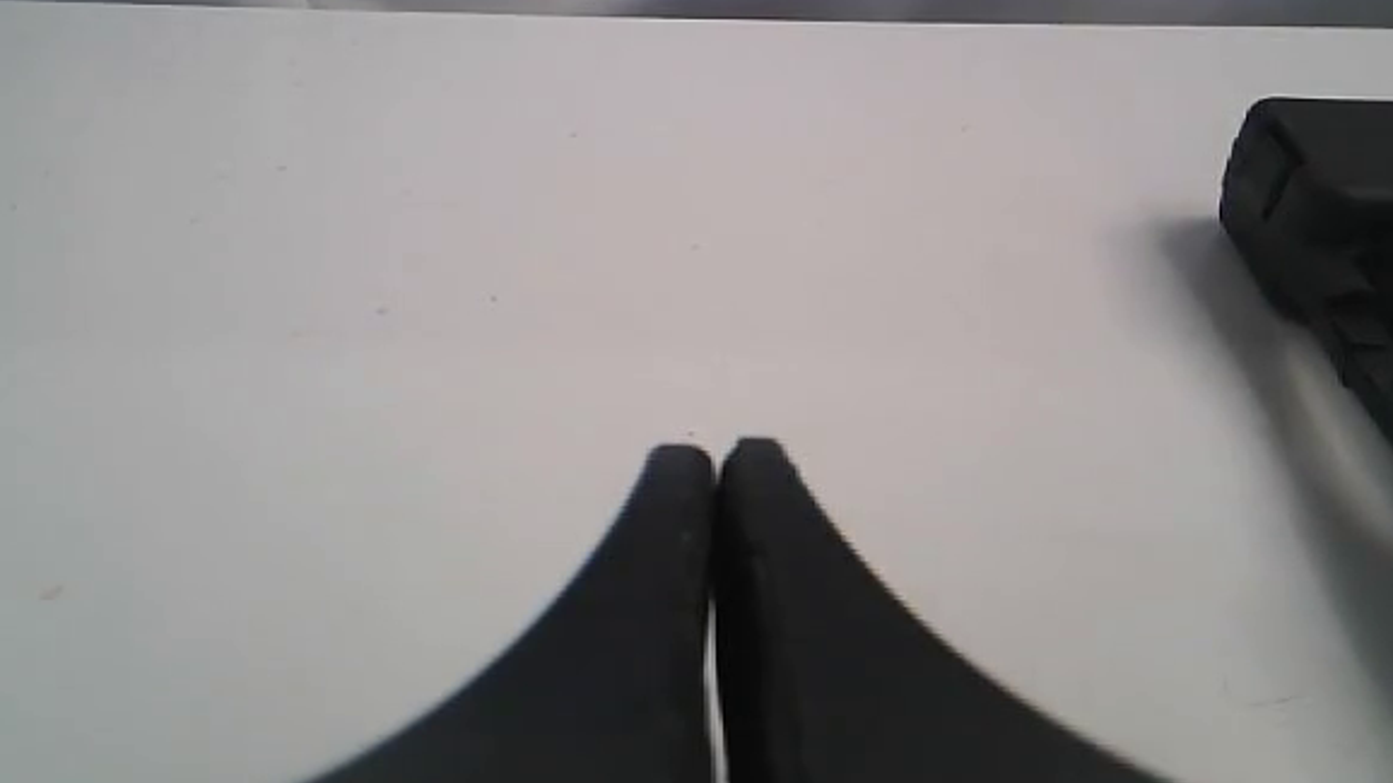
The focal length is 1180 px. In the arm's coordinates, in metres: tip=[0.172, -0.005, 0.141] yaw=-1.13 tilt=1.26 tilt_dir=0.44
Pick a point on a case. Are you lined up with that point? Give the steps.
Case: at (1377, 249)
Spot straight below the gripper: below the image
Error right in the image ≈ 0.228 m
Error up in the image ≈ 0.249 m
Image right, in the arm's axes = (cos(yaw), sin(yaw)) = (cos(-1.13), sin(-1.13)) = (0.427, -0.904)
Image up, in the arm's axes = (-sin(yaw), cos(yaw)) = (0.904, 0.427)
Move = error right × image right + error up × image up = 0.228 × (0.427, -0.904) + 0.249 × (0.904, 0.427) = (0.322, -0.100) m
New position = tip + move = (0.172, -0.005) + (0.322, -0.100) = (0.494, -0.105) m
Distance to move = √(0.322² + (-0.100)²) = 0.337 m
Lined up (within 0.02 m)? 0.337 ≥ 0.02, so no
